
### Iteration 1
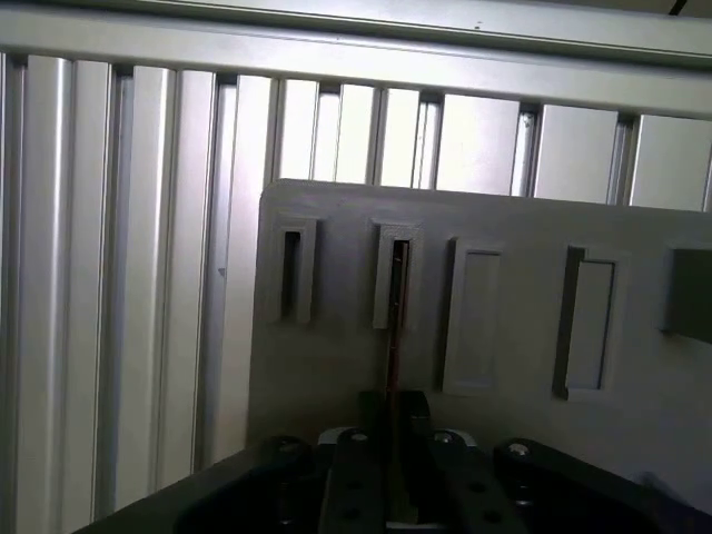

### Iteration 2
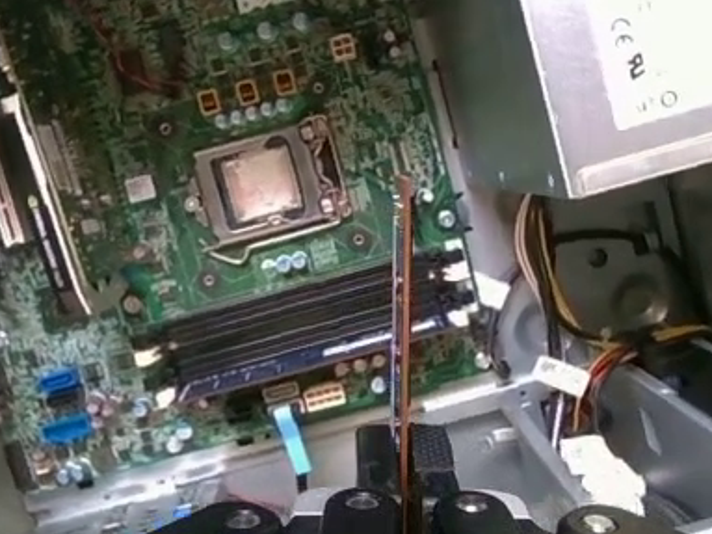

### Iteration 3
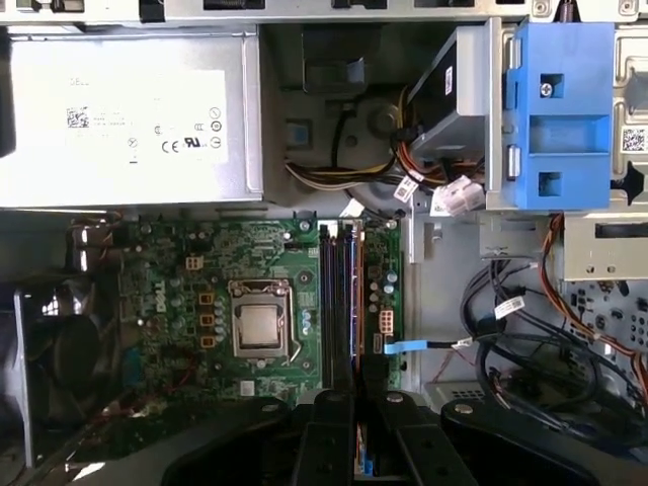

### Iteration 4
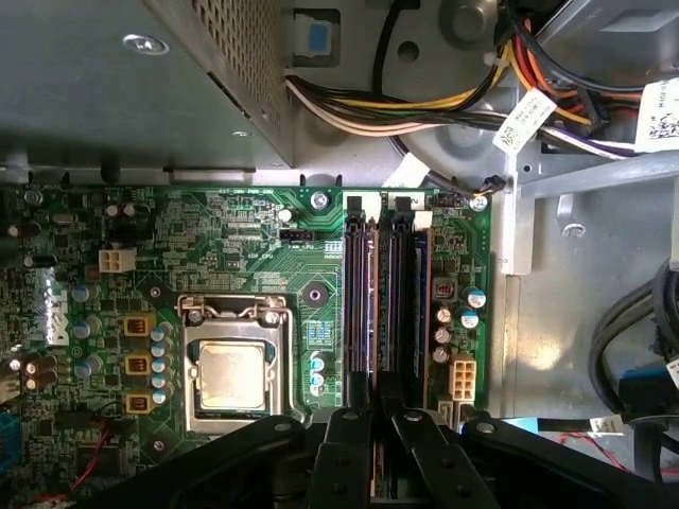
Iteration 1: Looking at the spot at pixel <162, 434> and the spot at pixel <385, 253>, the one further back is the spot at pixel <162, 434>.
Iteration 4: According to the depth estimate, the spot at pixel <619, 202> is 20.8 cm from the camera.
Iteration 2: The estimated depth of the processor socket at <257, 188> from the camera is 34.6 cm.
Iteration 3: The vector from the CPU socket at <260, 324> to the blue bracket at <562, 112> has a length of 25.6 cm.
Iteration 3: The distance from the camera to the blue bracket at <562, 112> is 17.6 cm.
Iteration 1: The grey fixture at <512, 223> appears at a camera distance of 16.3 cm.
